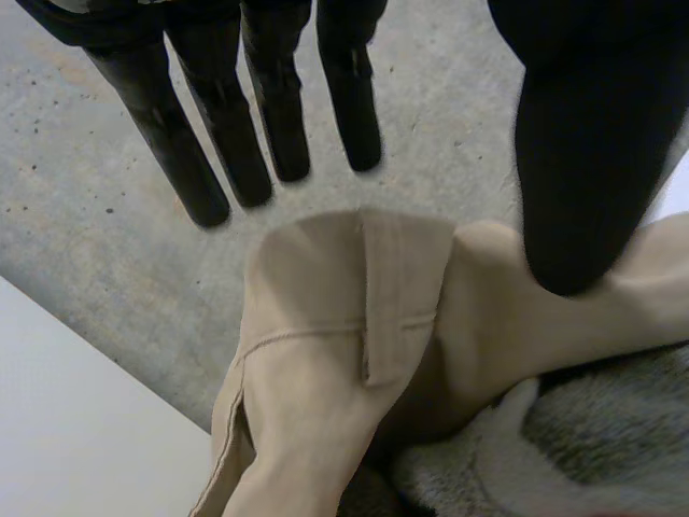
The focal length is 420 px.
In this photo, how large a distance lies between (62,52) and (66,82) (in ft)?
0.109

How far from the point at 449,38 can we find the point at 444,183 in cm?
16.4

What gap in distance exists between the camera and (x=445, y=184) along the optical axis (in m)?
0.463

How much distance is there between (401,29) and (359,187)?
184 millimetres

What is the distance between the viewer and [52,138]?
1.489 ft

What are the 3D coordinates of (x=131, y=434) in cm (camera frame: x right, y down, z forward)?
(-19.8, 16.0, 38.8)

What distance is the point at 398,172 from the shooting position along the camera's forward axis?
46.2 centimetres

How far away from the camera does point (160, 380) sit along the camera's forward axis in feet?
1.478

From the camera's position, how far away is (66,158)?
1.489 feet

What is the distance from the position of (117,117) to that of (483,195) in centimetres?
40.9

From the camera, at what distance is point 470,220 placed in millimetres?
463

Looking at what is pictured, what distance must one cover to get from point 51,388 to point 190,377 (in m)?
0.124

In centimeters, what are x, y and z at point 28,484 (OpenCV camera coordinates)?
(-24.2, 17.0, 32.1)

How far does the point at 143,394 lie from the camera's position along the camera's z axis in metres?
0.427

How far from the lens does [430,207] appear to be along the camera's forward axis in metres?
0.462

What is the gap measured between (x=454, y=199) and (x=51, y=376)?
43.9 cm

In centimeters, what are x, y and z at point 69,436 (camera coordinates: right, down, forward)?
(-23.6, 15.0, 35.8)

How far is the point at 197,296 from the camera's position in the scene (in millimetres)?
454
